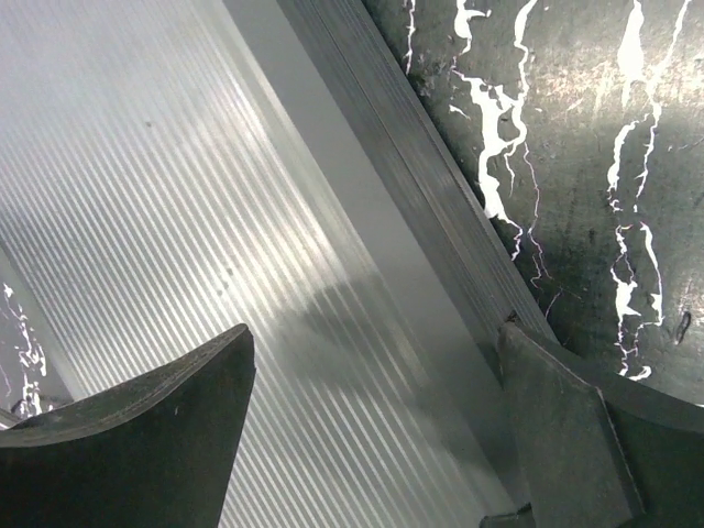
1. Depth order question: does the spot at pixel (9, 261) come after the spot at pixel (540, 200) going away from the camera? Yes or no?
yes
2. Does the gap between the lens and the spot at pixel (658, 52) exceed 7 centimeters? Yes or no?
yes
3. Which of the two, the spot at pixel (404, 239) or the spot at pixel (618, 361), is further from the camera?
the spot at pixel (618, 361)
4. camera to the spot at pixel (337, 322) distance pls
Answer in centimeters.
around 15.4 centimeters
